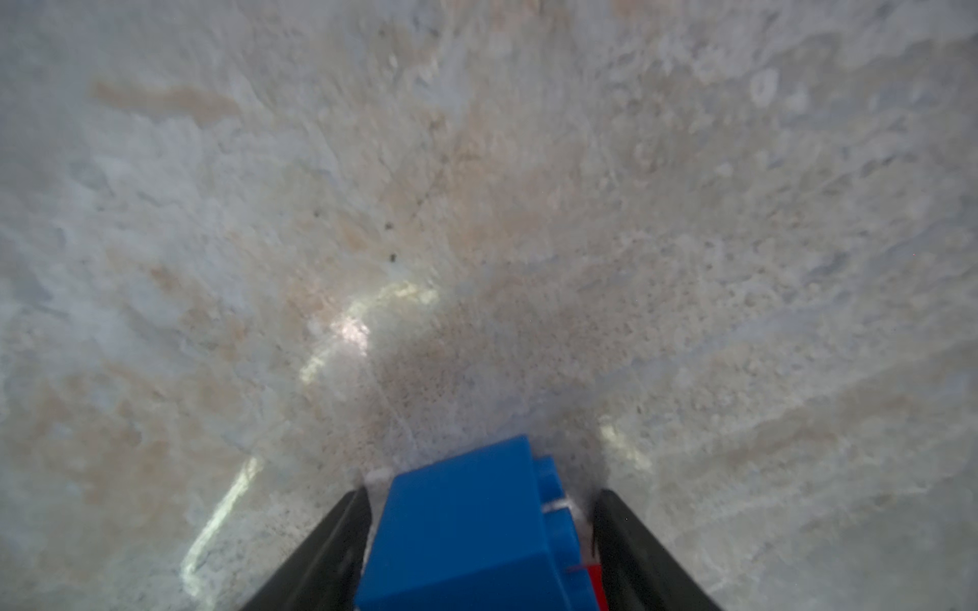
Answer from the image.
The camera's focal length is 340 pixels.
Question: From the tips of the fingers, how far is it to the binned blue lego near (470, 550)?
Options: 30 mm | 62 mm
Answer: 30 mm

